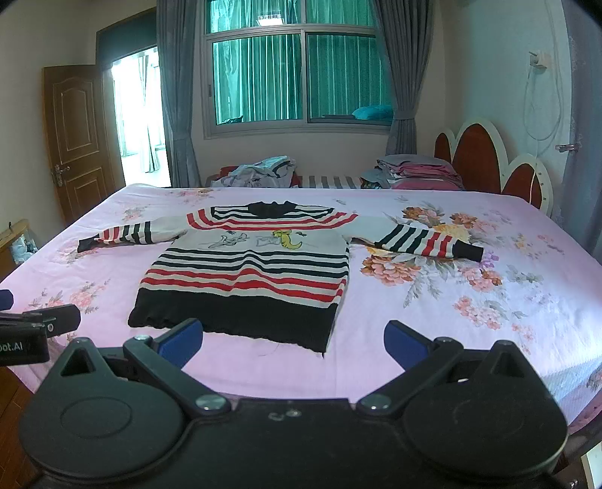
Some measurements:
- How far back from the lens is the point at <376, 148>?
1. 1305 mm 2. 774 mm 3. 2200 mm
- 3
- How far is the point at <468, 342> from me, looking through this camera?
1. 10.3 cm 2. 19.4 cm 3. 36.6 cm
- 3
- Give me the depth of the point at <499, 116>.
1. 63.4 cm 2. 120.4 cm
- 2
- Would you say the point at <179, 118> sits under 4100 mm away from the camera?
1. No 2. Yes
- 2
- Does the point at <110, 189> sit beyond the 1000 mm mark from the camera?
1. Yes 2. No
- 1
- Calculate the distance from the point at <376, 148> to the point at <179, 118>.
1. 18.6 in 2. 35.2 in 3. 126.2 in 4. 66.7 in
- 4
